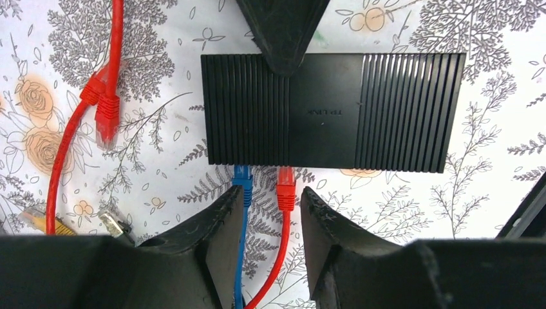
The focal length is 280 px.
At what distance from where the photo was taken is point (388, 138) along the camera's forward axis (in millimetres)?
156

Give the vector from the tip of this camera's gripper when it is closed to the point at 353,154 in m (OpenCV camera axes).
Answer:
(0.048, -0.020, 0.012)

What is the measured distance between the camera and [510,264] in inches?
1.27

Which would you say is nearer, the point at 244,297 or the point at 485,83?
the point at 485,83

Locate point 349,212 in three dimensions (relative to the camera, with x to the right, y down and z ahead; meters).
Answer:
(0.054, 0.040, 0.201)

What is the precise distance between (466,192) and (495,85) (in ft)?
0.23

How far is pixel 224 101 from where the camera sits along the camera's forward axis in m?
0.16

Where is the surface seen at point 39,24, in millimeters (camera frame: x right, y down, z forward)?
(-160, -90, 186)

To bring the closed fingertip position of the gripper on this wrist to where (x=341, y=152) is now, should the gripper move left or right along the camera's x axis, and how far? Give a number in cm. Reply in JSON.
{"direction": "right", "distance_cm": 4.1}

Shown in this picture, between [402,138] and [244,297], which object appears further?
[244,297]

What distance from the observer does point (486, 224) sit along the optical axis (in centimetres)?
19.2

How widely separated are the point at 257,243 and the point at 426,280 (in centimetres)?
19.6

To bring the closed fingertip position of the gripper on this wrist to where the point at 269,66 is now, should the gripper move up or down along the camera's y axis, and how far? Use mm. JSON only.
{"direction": "up", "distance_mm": 65}

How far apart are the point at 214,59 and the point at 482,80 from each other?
0.16 meters

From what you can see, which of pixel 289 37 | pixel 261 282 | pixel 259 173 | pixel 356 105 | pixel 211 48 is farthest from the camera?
pixel 261 282

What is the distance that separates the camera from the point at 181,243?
0.07m

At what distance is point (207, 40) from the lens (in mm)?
176

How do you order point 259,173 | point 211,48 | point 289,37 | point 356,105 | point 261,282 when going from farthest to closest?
point 261,282 > point 259,173 > point 211,48 > point 356,105 > point 289,37

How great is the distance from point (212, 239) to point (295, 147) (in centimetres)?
9.3

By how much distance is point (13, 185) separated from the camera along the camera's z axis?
0.754 ft

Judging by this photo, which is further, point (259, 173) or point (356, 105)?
point (259, 173)

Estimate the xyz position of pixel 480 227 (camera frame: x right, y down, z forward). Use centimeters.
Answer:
(14.5, 4.9, 19.3)

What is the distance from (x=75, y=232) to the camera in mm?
237

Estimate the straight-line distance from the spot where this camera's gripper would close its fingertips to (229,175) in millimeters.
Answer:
63

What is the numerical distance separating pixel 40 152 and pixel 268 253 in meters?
0.20

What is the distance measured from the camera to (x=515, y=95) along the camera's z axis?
16.5 centimetres

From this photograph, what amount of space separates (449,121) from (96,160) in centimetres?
24.4
